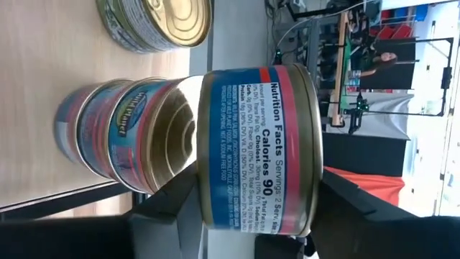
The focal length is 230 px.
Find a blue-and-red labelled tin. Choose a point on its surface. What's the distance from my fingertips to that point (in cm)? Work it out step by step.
Where the fingertips would meet: at (257, 169), depth ≈ 10.9 cm
Blue-and-red labelled tin: at (95, 118), depth ≈ 15.2 cm
Forward = object depth - fingertip depth = 15.2 - 10.9 = 4.3 cm
Right of the fingertips ≈ -10.2 cm
Down from the fingertips ≈ -2.6 cm
Distance = √(forward² + right² + down²) = √(4.3² + (-10.2)² + (-2.6)²) = 11.4 cm
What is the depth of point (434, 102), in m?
3.299
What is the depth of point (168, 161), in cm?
12.9
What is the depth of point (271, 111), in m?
0.084
